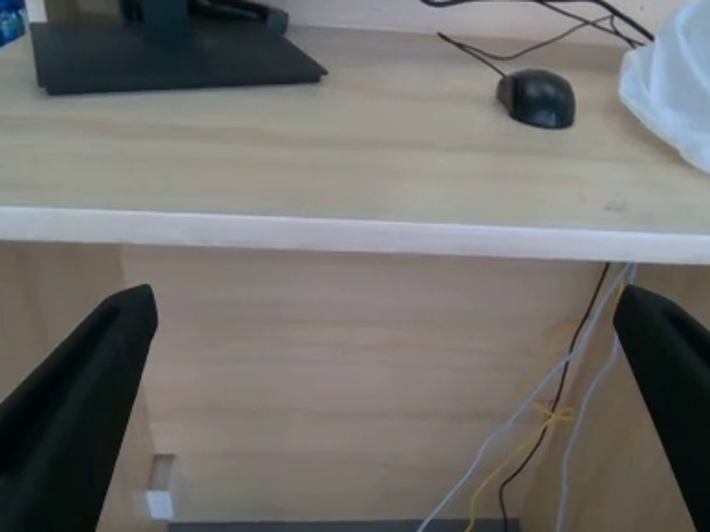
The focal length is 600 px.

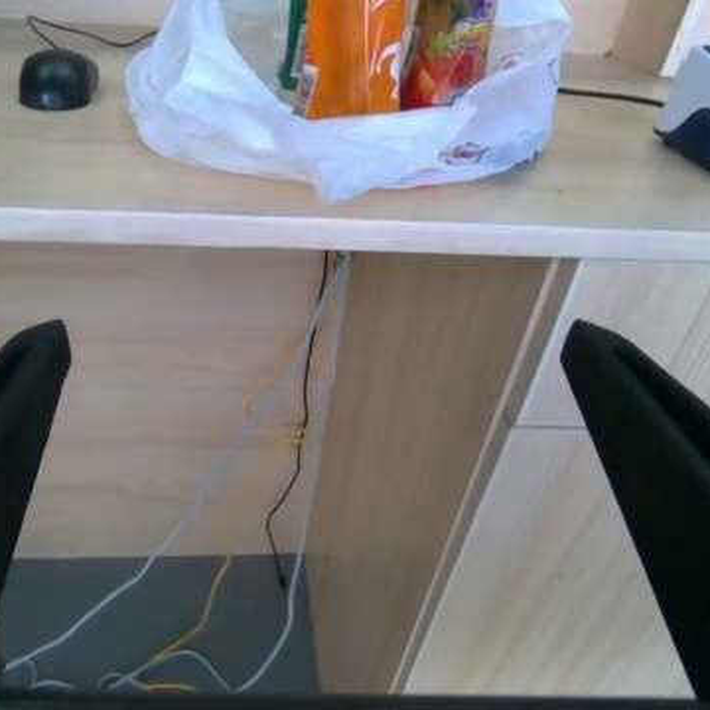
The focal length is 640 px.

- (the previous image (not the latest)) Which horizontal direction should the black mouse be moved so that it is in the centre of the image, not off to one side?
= left
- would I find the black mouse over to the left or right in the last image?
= left
